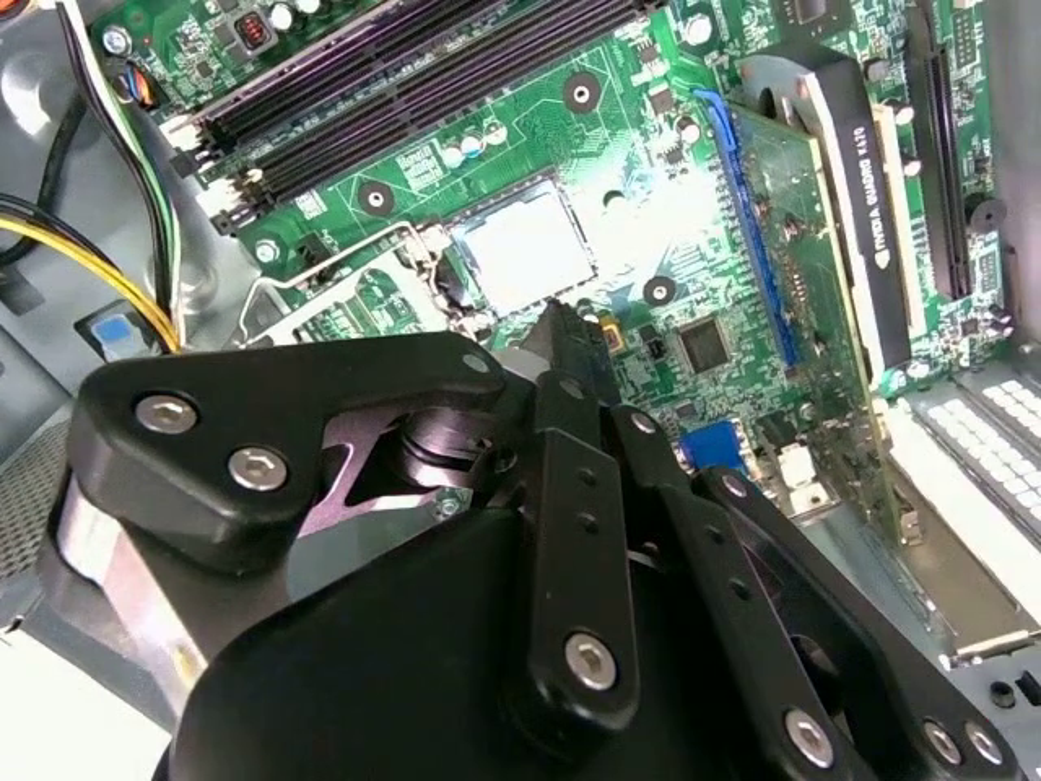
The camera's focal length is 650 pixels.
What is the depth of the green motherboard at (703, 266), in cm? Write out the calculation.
True size: about 26.9 cm
Opposite edges: (259, 266), (999, 266)
Size in the image = 999 - 259 = 740 px
Distance = focal length * true size / size in the image = 650 * 26.9 / 740 = 23.6 cm
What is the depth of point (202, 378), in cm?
8.0
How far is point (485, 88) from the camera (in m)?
0.197
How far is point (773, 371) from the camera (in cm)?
25.7
